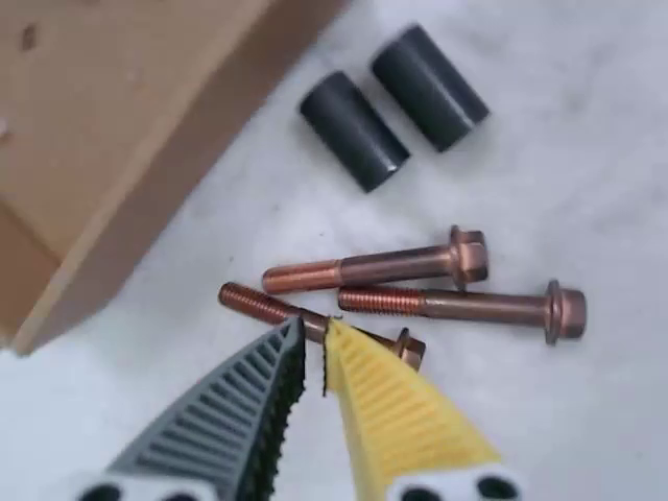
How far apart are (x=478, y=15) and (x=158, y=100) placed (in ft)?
0.39

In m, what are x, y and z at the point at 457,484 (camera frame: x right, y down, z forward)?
(0.021, 0.039, 0.079)

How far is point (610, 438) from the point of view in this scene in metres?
0.17

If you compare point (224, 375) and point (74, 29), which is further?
point (74, 29)

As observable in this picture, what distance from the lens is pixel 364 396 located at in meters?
0.10

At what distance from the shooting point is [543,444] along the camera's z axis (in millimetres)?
174

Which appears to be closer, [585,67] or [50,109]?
[585,67]

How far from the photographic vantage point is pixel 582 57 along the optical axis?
0.14 m

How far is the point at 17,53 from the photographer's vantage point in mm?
193

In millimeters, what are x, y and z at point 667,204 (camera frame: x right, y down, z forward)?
(99, -14, 141)

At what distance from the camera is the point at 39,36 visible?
18.9 centimetres

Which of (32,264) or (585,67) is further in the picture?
(32,264)

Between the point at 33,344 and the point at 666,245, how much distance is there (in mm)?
214

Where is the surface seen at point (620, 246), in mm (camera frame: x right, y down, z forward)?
(89, -1, 148)

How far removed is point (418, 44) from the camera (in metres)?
0.15

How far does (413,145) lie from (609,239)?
0.07 m

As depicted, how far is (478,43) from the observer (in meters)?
0.15

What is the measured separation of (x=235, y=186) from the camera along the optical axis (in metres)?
0.18

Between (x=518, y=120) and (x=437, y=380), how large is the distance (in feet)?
0.32

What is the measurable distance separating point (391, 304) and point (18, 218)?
0.17 metres

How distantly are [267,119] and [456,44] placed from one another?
70 mm
